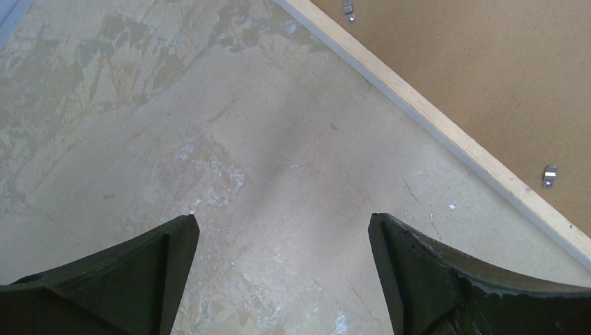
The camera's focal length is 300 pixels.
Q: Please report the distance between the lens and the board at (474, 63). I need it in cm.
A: 28.3 cm
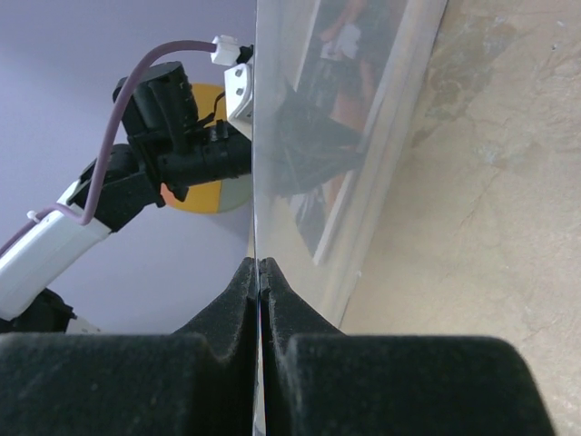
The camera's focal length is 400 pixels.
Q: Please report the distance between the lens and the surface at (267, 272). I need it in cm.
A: 12.2 cm
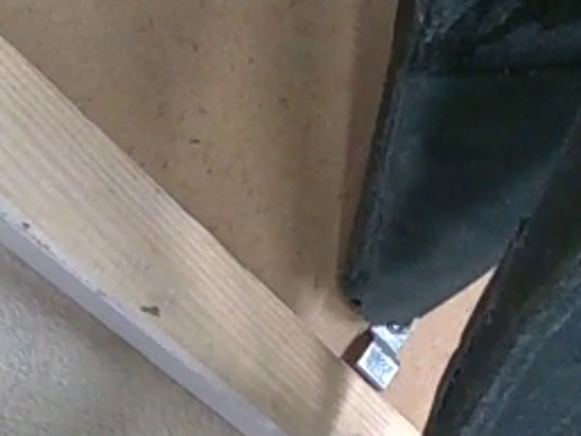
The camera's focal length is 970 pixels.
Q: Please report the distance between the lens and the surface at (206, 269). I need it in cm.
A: 13.1 cm
